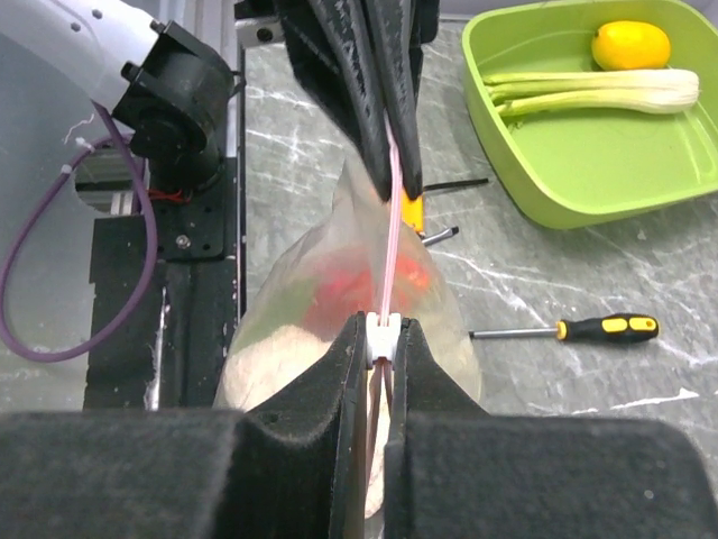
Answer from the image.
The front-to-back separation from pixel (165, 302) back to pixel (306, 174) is 0.072 meters.
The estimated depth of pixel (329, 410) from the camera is 0.079 meters.
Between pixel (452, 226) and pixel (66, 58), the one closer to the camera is pixel (66, 58).
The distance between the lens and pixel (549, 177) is 0.542 meters.
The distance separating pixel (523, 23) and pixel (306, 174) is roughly 0.317 meters.
